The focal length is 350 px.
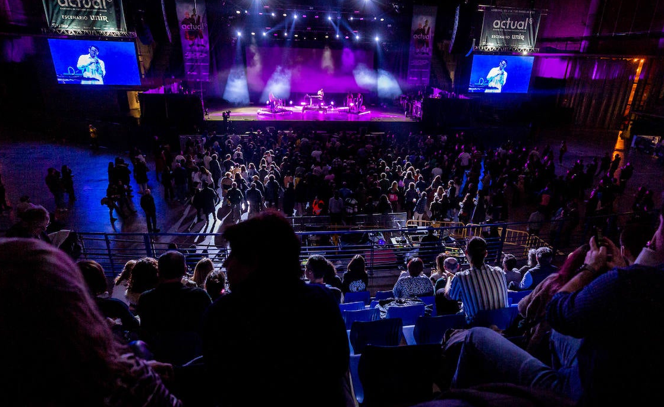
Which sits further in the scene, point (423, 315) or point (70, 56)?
point (70, 56)

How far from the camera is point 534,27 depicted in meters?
13.9

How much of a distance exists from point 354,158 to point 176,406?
1196cm

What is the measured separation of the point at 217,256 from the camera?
7572 mm

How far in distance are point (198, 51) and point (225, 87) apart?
24.7ft

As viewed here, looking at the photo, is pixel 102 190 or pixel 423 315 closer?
pixel 423 315

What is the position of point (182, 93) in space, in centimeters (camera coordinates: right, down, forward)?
(-777, -580, 1922)

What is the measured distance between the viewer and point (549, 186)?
31.5 ft

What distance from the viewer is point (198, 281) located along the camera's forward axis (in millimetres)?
4197

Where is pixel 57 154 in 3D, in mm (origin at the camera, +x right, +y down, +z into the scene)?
(-11928, -2164, 16359)

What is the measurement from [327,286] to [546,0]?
2795 centimetres

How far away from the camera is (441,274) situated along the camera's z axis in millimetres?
4962

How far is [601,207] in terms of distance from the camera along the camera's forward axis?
8.81 meters

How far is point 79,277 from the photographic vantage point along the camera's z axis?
3.63ft

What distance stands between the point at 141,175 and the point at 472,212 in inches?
371

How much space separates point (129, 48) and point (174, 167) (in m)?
5.85

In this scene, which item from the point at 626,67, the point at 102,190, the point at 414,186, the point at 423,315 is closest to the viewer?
the point at 423,315

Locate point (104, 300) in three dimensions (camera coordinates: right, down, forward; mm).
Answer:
(-1628, 698, 2680)

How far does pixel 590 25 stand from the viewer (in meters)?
20.7

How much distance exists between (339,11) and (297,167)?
1334cm

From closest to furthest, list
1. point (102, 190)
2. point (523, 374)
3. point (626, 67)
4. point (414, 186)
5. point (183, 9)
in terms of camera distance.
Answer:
point (523, 374), point (414, 186), point (102, 190), point (183, 9), point (626, 67)

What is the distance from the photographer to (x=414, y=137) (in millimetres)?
16283

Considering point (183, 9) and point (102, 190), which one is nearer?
point (102, 190)
